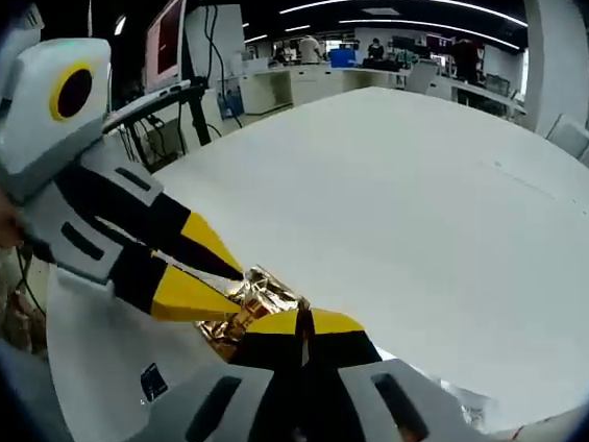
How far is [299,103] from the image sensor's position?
8.343 feet

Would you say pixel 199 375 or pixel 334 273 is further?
pixel 334 273

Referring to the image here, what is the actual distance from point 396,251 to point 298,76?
110.47 inches

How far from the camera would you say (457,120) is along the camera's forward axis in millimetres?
412

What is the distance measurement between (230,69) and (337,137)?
3694 mm

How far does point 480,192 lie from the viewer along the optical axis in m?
0.192

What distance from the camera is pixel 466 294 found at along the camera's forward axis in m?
0.113

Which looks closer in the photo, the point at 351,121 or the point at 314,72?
the point at 351,121

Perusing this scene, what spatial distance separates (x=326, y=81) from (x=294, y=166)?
2.388 m

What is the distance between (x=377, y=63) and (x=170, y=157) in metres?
2.398

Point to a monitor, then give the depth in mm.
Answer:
(162, 51), 345 mm

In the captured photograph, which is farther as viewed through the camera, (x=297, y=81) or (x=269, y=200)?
(x=297, y=81)

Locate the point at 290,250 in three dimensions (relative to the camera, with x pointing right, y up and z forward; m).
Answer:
(-0.003, -0.023, 0.170)

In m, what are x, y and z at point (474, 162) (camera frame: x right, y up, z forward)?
(0.276, 0.088, 0.245)

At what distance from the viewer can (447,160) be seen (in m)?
0.254

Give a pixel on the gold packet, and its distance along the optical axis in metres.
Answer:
[253, 287], 0.148 metres

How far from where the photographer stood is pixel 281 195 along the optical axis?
0.753 ft

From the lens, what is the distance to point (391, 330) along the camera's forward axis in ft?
0.361

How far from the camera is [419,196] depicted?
0.200 m
